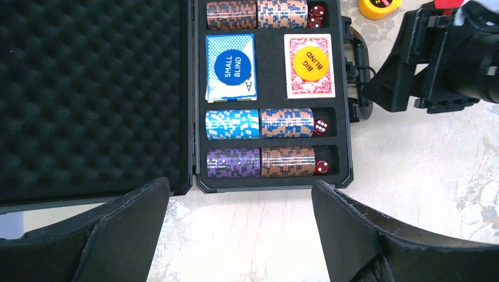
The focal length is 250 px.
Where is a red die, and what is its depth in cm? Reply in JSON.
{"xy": [321, 164], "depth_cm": 34.4}
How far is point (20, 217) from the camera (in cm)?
37.3
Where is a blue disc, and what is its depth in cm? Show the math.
Position in the image: (233, 64)
Opposite edges: (214, 67), (250, 67)
Size in pixels = 250 - 214 = 36 px
Real size: about 4.8 cm
Depth = focal length * real size / size in pixels = 250 * 4.8 / 36 = 33.3 cm
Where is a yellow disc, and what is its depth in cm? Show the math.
Position in the image: (310, 61)
Opposite edges: (298, 50), (323, 76)
Size in pixels = sqrt((323 - 298)^2 + (76 - 50)^2) = 36 px
Real size: about 4.9 cm
Depth = focal length * real size / size in pixels = 250 * 4.9 / 36 = 34.0 cm
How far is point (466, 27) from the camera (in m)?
0.232
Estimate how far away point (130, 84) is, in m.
0.301
